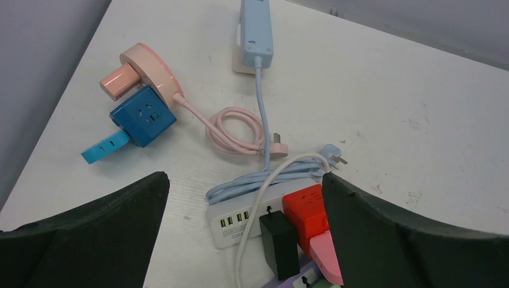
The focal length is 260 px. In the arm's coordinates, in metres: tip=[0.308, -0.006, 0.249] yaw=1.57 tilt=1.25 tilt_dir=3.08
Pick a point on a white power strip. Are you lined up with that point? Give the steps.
White power strip: pixel (240, 221)
Going straight down, the gripper lands at: (218, 213)
Gap right in the picture ≈ 0.029 m
Gap up in the picture ≈ -0.008 m
Picture right, in the arm's axes = (cos(yaw), sin(yaw)) = (cos(1.57), sin(1.57)) = (0.001, 1.000)
Picture up, in the arm's axes = (-sin(yaw), cos(yaw)) = (-1.000, 0.001)
Move = gap right × picture right + gap up × picture up = 0.029 × (0.001, 1.000) + (-0.008) × (-1.000, 0.001) = (0.008, 0.029) m
Goal = tip + move = (0.308, -0.006) + (0.008, 0.029) = (0.316, 0.023) m
Length of the move = √(0.008² + 0.029²) = 0.030 m
Lined up (within 0.02 m)? 0.030 ≥ 0.02, so no
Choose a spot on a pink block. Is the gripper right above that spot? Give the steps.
Pink block: pixel (326, 260)
Going straight down, the gripper lands at: (218, 213)
Gap right in the picture ≈ 0.108 m
Gap up in the picture ≈ -0.050 m
Picture right, in the arm's axes = (cos(yaw), sin(yaw)) = (cos(1.57), sin(1.57)) = (0.001, 1.000)
Picture up, in the arm's axes = (-sin(yaw), cos(yaw)) = (-1.000, 0.001)
Move = gap right × picture right + gap up × picture up = 0.108 × (0.001, 1.000) + (-0.050) × (-1.000, 0.001) = (0.050, 0.108) m
Goal = tip + move = (0.308, -0.006) + (0.050, 0.108) = (0.358, 0.102) m
Length of the move = √(0.050² + 0.108²) = 0.119 m
Lined up (within 0.02 m)? 0.119 ≥ 0.02, so no
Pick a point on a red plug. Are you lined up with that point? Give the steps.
Red plug: pixel (305, 211)
Going straight down, the gripper lands at: (218, 213)
Gap right in the picture ≈ 0.097 m
Gap up in the picture ≈ 0.001 m
Picture right, in the arm's axes = (cos(yaw), sin(yaw)) = (cos(1.57), sin(1.57)) = (0.001, 1.000)
Picture up, in the arm's axes = (-sin(yaw), cos(yaw)) = (-1.000, 0.001)
Move = gap right × picture right + gap up × picture up = 0.097 × (0.001, 1.000) + 0.001 × (-1.000, 0.001) = (-0.001, 0.097) m
Goal = tip + move = (0.308, -0.006) + (-0.001, 0.097) = (0.307, 0.091) m
Length of the move = √((-0.001)² + 0.097²) = 0.097 m
Lined up (within 0.02 m)? 0.097 ≥ 0.02, so no
